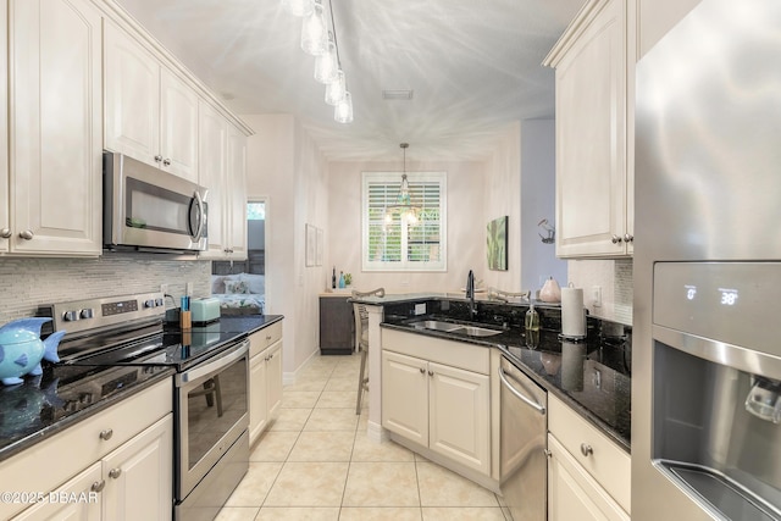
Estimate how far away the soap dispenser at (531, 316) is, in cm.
223.2
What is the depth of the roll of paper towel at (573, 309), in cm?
203.9
